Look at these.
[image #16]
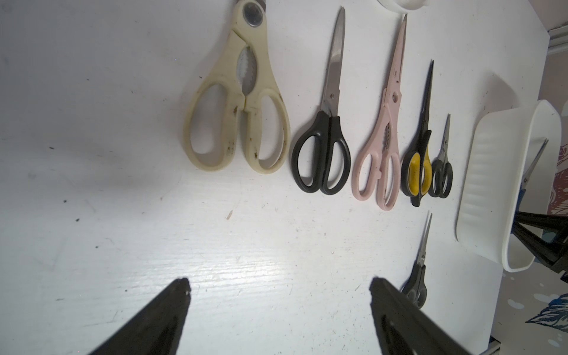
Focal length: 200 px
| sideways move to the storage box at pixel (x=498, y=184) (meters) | right: 0.316 |
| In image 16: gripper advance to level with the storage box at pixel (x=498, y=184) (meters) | 0.188 |
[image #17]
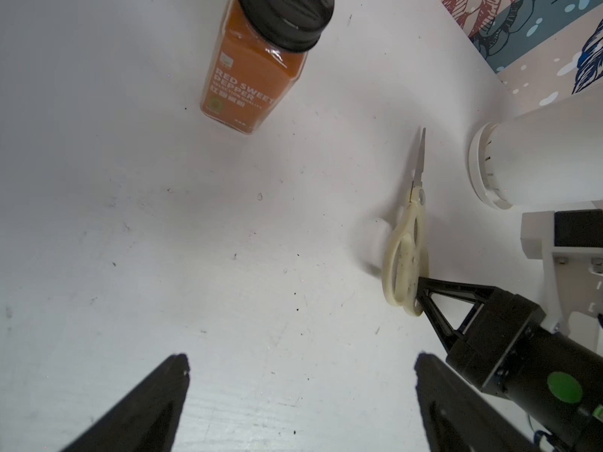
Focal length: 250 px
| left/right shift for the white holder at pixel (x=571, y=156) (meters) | right: 0.285 |
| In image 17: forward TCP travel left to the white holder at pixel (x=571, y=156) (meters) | 0.206 |
